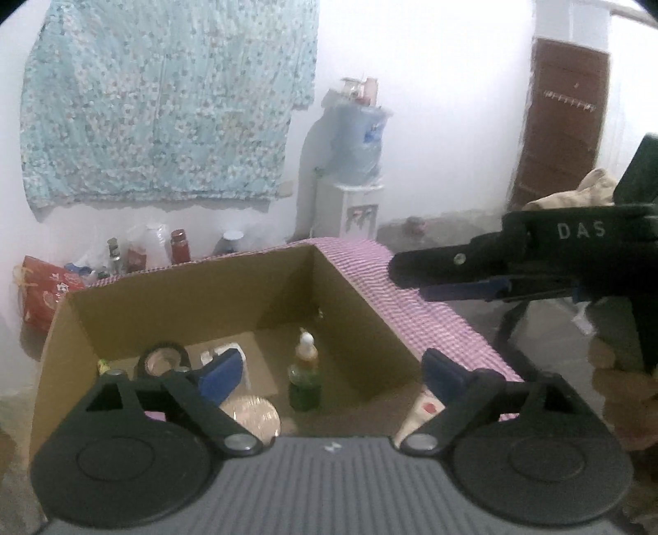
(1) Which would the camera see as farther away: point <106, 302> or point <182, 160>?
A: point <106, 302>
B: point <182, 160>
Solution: B
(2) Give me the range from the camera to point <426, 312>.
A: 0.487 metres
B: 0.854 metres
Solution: A
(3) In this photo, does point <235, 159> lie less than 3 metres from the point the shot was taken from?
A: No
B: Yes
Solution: B
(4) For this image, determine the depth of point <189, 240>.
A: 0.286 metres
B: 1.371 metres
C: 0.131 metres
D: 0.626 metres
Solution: B
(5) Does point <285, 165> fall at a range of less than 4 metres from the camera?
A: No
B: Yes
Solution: B
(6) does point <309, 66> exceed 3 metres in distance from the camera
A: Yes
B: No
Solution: B
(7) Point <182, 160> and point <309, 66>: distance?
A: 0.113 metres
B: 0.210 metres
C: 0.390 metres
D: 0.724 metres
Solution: D
